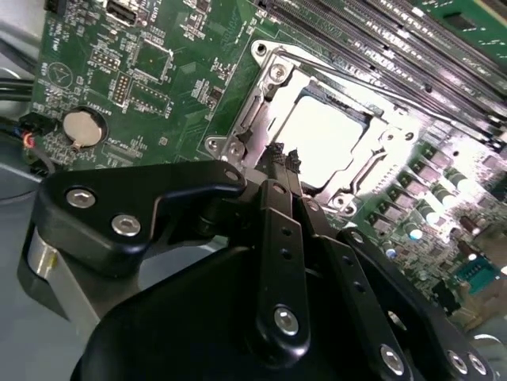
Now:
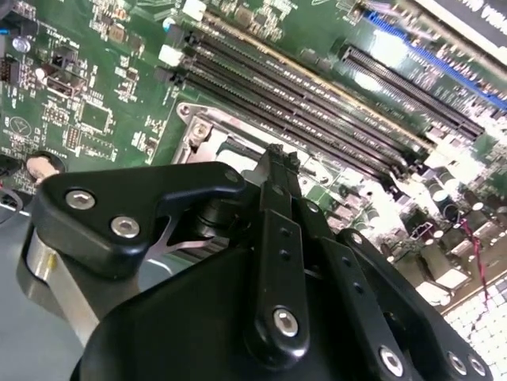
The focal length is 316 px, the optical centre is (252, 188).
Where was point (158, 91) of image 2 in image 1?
[232, 26]
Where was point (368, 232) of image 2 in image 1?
[453, 200]
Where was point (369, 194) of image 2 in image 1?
[455, 154]
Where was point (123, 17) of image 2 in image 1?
out of view
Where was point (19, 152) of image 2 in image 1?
[54, 108]
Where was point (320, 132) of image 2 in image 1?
[412, 77]
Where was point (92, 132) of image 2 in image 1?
[146, 80]
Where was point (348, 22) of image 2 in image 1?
out of view
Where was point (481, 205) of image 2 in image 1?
out of view
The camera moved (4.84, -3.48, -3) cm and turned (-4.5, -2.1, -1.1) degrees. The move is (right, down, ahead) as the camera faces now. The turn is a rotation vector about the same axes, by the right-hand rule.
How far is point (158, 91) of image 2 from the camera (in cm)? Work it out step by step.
In image 1: (232, 26)
Lens distortion: small
Corrected for the turn = (232, 26) rotated by (4.5, 2.1, 1.1) degrees = (246, -7)
Parallax in y = -7 - 91 = -98 px
Pixels from centre = -7 - 188 = -195 px
Depth = (focal length × move down - pixels from centre × move ahead) / parallax = (316 × (-3.48) - (-195) × (-3)) / (-98) = (-1099.68 - 585) / (-98) = -1684.68 / (-98) = 17.2 cm
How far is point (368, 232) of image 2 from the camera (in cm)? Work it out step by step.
In image 1: (453, 200)
Lens distortion: small
Corrected for the turn = (453, 200) rotated by (4.5, 2.1, 1.1) degrees = (470, 179)
Parallax in x = 470 - 368 = 102 px
Pixels from centre = 470 - 252 = 218 px
Depth = (focal length × move right - pixels from centre × move ahead) / parallax = (316 × 4.84 - 218 × (-3)) / 102 = (1529.44 - (-654)) / 102 = 2183.44 / 102 = 21.4 cm
